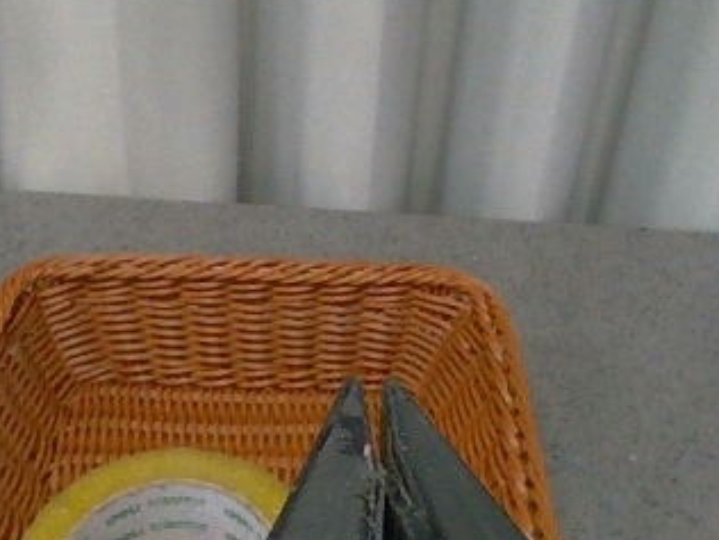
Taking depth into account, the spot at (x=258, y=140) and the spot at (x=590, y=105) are 22.0 centimeters apart.
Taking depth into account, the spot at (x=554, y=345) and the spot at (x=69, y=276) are 26.6 centimeters apart.
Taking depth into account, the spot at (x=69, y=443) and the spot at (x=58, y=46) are 26.0 centimeters apart.
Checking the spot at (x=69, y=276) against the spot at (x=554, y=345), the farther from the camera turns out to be the spot at (x=554, y=345).
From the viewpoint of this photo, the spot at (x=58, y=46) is 54.6 centimeters away.
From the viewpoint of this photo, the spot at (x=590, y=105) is 59.6 centimeters away.
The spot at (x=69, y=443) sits 41.9 centimeters from the camera.
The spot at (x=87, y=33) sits 53.7 centimeters from the camera.
